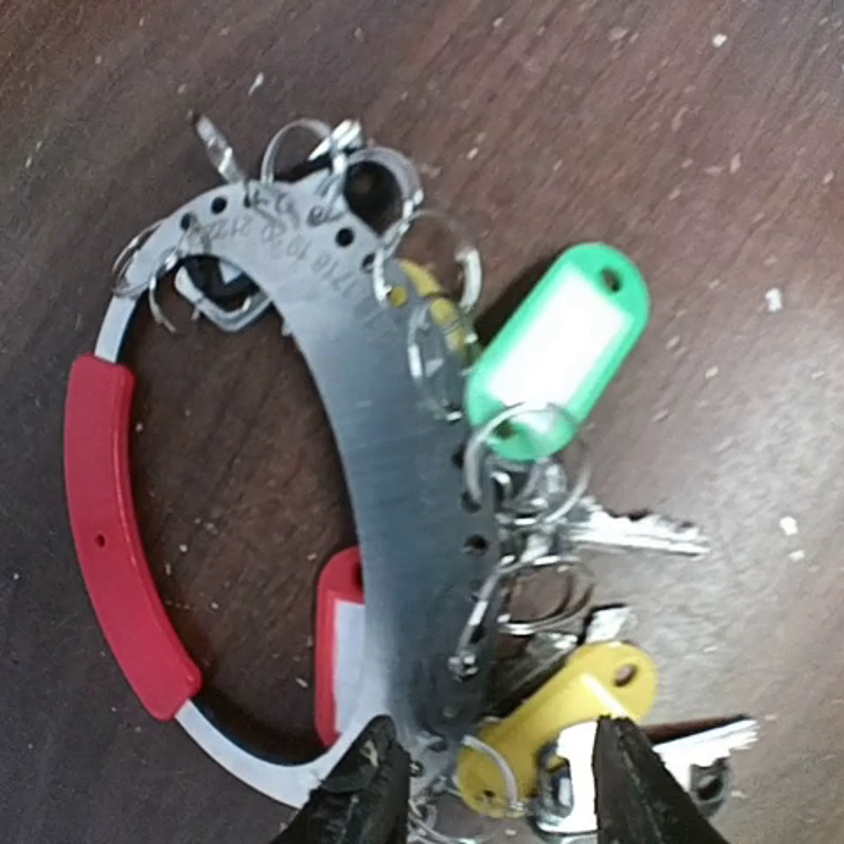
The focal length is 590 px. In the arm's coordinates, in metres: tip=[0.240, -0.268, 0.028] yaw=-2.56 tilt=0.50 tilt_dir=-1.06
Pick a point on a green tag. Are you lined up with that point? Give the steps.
Green tag: pixel (558, 352)
Spot straight below the gripper: (498, 706)
Error right in the picture ≈ 0.012 m
Error up in the picture ≈ 0.069 m
Picture right, in the arm's axes = (cos(yaw), sin(yaw)) = (cos(-2.56), sin(-2.56)) = (-0.836, -0.549)
Picture up, in the arm's axes = (-sin(yaw), cos(yaw)) = (0.549, -0.836)
Move = error right · picture right + error up · picture up = 0.012 · (-0.836, -0.549) + 0.069 · (0.549, -0.836) = (0.028, -0.064) m
Target = tip + move = (0.240, -0.268) + (0.028, -0.064) = (0.268, -0.332) m
Distance to move = √(0.028² + (-0.064)²) = 0.070 m
Lined up (within 0.02 m)? 0.070 ≥ 0.02, so no
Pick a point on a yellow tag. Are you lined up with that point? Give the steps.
Yellow tag: pixel (609, 677)
Spot straight below the gripper: (498, 706)
Error right in the picture ≈ 0.024 m
Error up in the picture ≈ 0.005 m
Picture right, in the arm's axes = (cos(yaw), sin(yaw)) = (cos(-2.56), sin(-2.56)) = (-0.836, -0.549)
Picture up, in the arm's axes = (-sin(yaw), cos(yaw)) = (0.549, -0.836)
Move = error right · picture right + error up · picture up = 0.024 · (-0.836, -0.549) + 0.005 · (0.549, -0.836) = (-0.017, -0.017) m
Target = tip + move = (0.240, -0.268) + (-0.017, -0.017) = (0.223, -0.285) m
Distance to move = √((-0.017)² + (-0.017)²) = 0.024 m
Lined up (within 0.02 m)? 0.024 ≥ 0.02, so no
